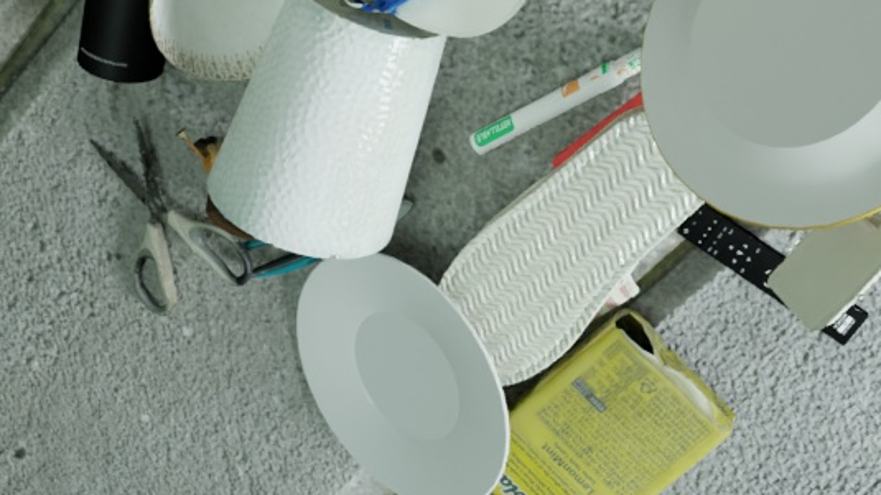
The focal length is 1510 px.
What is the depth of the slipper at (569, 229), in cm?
104.8
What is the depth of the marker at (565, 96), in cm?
103.3
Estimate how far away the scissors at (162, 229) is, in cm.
114.8
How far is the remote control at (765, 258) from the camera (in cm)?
103.9
